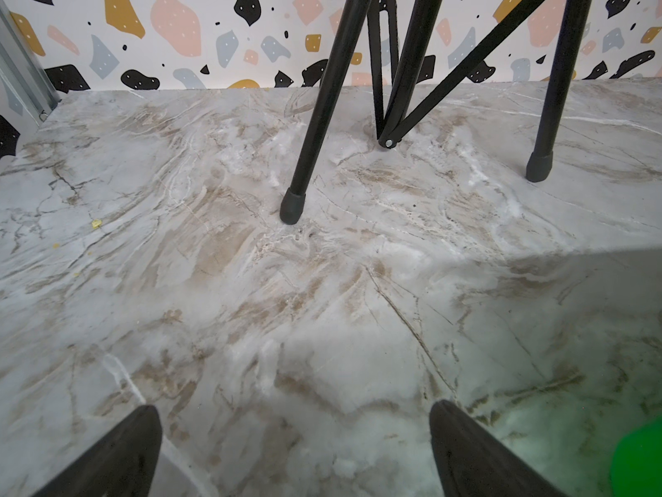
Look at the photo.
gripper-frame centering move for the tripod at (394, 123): right by 3.7 in / up by 3.0 in
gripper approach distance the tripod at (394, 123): 8.7 in
